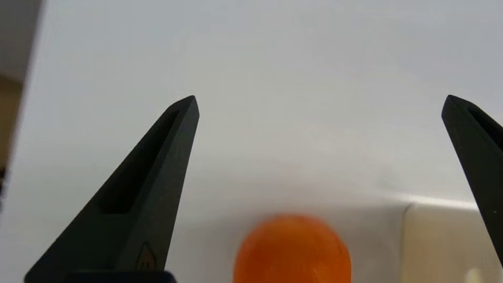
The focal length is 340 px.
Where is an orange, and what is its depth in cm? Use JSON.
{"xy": [293, 260], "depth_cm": 18.6}
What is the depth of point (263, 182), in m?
0.262
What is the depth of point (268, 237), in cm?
19.6
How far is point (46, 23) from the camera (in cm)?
27.0
